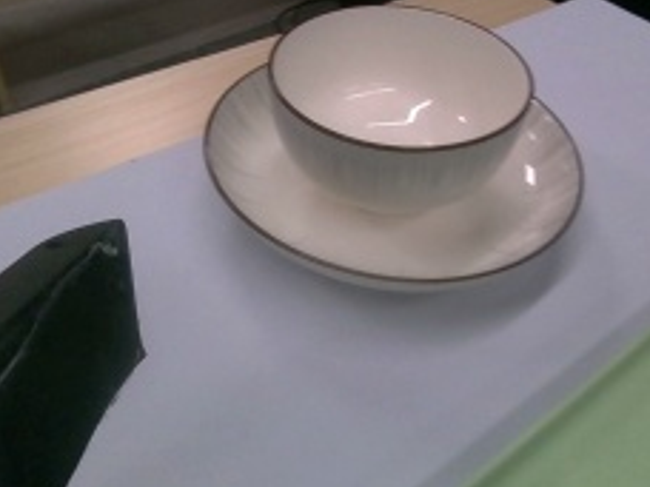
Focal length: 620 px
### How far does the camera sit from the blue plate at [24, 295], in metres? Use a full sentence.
I can't find the blue plate in this picture.

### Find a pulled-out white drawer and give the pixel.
I can't spot any pulled-out white drawer.

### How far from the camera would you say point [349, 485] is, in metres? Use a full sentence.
The estimated depth of point [349, 485] from the camera is 0.214 m.

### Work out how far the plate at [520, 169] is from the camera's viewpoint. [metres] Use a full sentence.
The plate at [520, 169] has a depth from the camera of 0.308 m.

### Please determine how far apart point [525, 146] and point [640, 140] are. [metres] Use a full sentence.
Point [525, 146] and point [640, 140] are 0.089 m apart.

